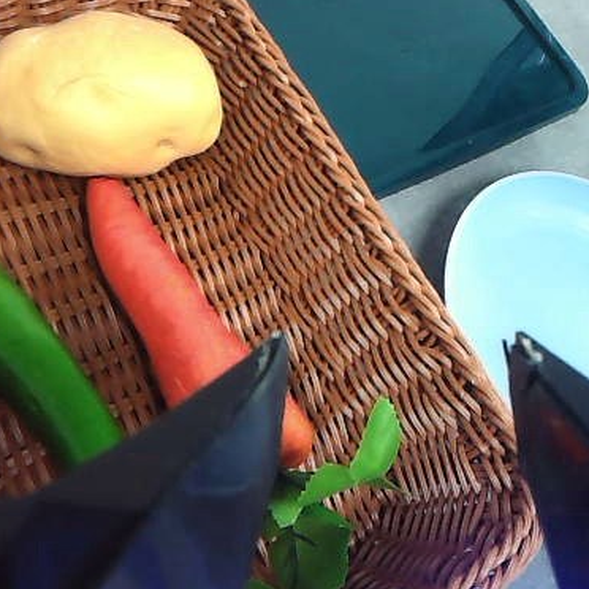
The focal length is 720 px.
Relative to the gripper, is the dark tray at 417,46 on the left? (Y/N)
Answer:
N.
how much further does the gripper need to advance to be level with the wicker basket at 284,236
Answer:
18.3 cm.
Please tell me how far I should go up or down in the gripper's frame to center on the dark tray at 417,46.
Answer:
1.0 cm up in the tool frame.
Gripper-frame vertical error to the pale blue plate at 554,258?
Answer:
You'd move 10.5 cm down.
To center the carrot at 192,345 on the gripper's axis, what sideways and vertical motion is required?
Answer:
It's 7.4 cm left and 6.4 cm down in the gripper's frame.
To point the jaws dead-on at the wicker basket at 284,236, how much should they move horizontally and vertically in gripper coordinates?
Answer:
Shift 5.2 cm left and 5.1 cm down.
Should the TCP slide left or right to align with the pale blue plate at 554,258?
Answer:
Right, I think.
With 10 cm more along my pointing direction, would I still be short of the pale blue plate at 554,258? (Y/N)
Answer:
Y.
